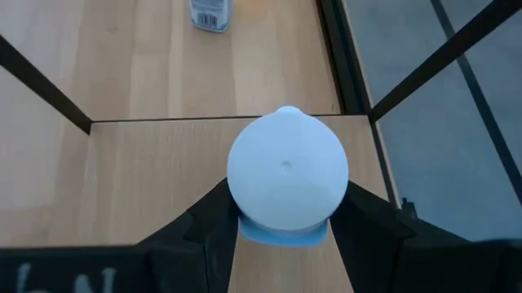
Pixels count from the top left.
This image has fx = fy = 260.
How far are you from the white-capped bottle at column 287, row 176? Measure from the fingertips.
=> approximately 3 centimetres
